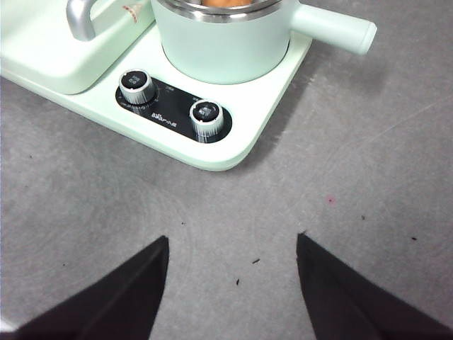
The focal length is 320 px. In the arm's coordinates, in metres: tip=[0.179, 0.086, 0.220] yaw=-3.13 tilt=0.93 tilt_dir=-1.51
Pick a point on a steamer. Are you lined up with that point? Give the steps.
Steamer: at (226, 42)
Spot straight below the gripper: (243, 317)
Offset right in the image ~ -0.012 m
Offset up in the image ~ 0.224 m
Image right, in the arm's axes = (cos(yaw), sin(yaw)) = (cos(-3.13), sin(-3.13)) = (-1.000, -0.012)
Image up, in the arm's axes = (-sin(yaw), cos(yaw)) = (0.012, -1.000)
Move = offset right * image right + offset up * image up = -0.012 * (-1.000, -0.012) + 0.224 * (0.012, -1.000) = (0.015, -0.224) m
Goal = tip + move = (0.179, 0.086) + (0.015, -0.224) = (0.194, -0.138) m
Length of the move = sqrt(0.015**2 + (-0.224)**2) = 0.225 m
Lined up (within 0.02 m)? 0.225 >= 0.02, so no
